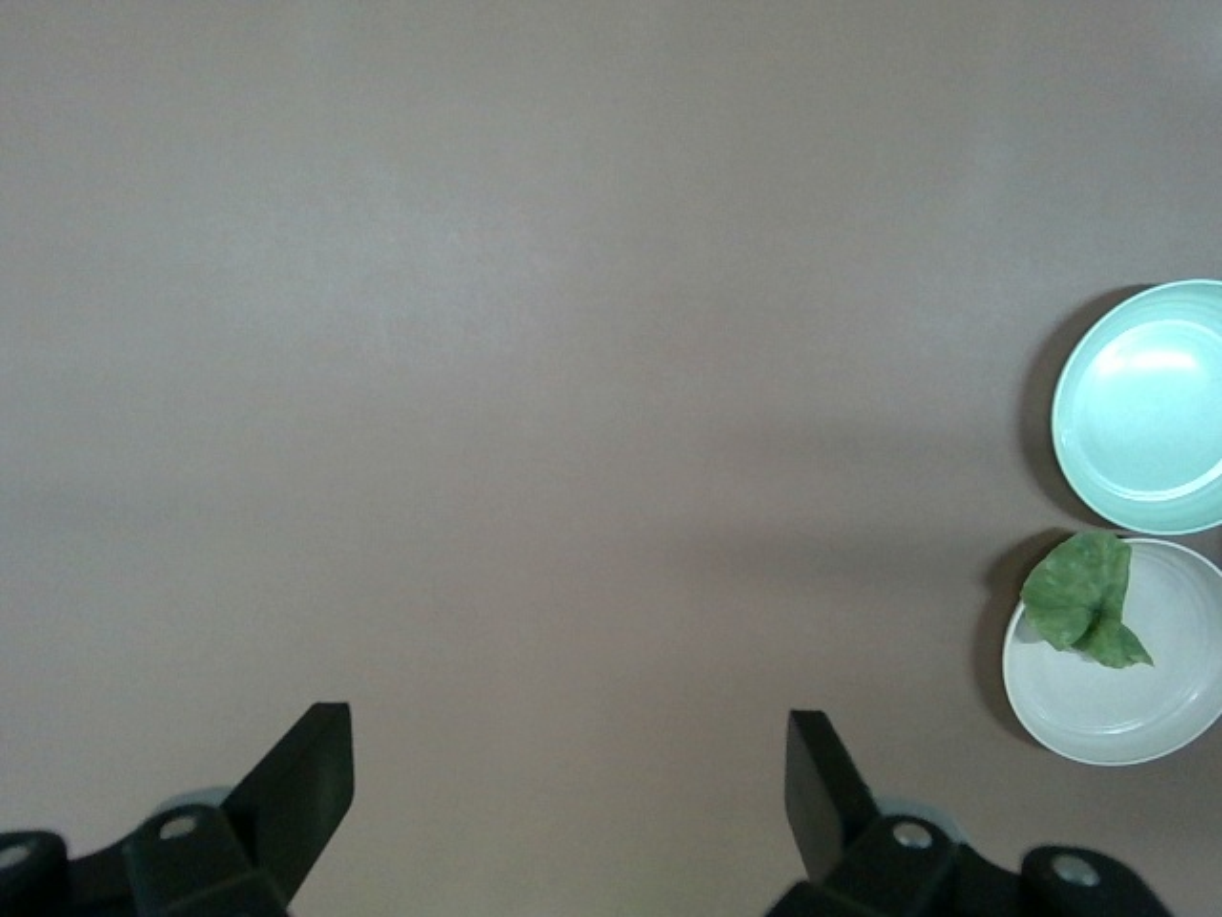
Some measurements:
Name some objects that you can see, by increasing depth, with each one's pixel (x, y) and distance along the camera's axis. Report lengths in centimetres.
green leaf: [1075, 597], 57.9 cm
turquoise bowl: [1137, 404], 58.9 cm
white plate: [1087, 711], 62.9 cm

